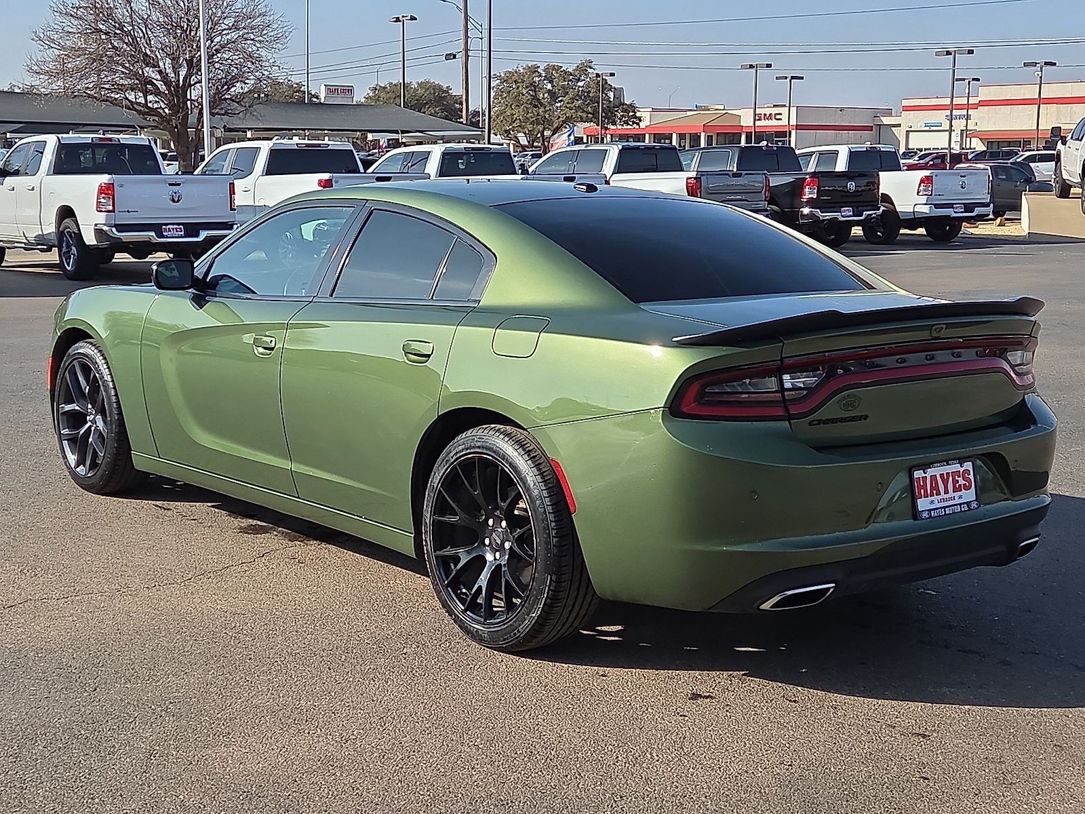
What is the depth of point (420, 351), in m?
5.303
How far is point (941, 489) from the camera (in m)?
4.843
